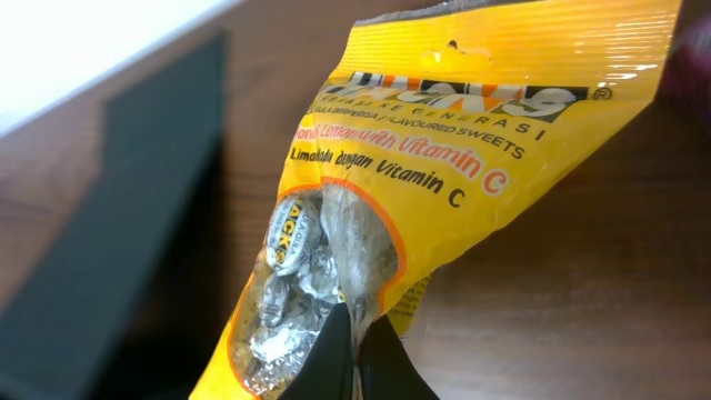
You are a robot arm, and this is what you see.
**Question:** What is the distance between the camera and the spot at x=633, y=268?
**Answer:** Somewhere near 12.2 centimetres.

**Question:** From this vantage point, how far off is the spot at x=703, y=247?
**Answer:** Around 11.3 centimetres.

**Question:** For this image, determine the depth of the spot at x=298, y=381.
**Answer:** It's about 6.0 centimetres away.

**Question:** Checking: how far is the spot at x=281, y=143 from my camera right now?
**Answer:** Looks like 22.3 centimetres.

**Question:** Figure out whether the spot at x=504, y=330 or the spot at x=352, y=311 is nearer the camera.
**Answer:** The spot at x=352, y=311, I think.

